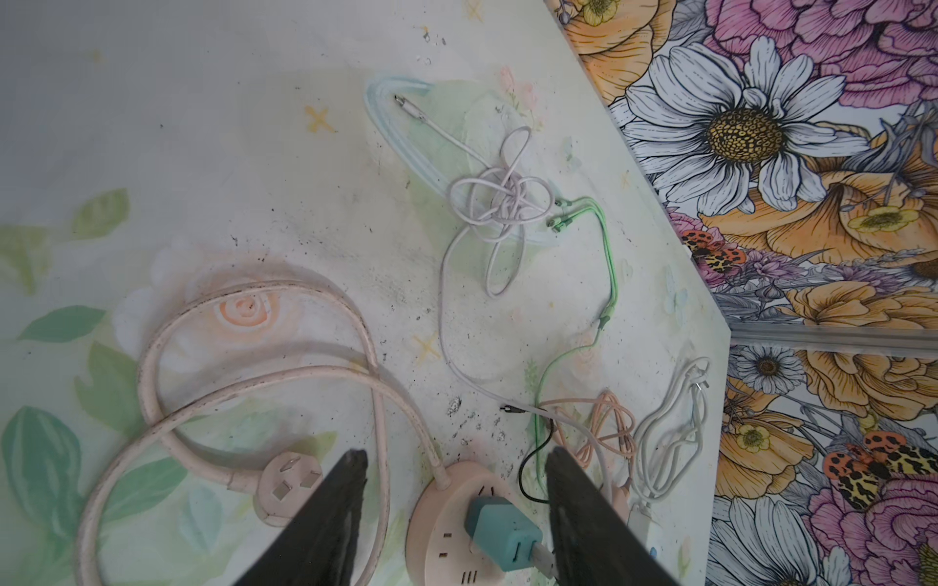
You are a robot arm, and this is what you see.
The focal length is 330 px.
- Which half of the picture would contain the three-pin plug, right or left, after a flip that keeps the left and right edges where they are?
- left
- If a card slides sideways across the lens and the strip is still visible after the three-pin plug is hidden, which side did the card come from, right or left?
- left
